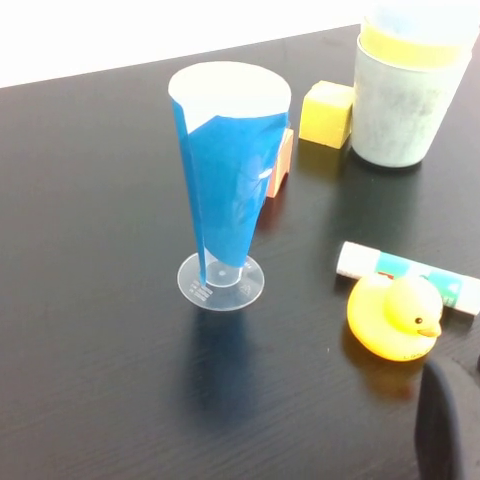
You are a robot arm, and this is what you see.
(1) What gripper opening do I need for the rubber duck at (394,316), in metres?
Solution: 0.049 m.
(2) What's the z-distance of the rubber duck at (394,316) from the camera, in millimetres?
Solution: 319 mm.
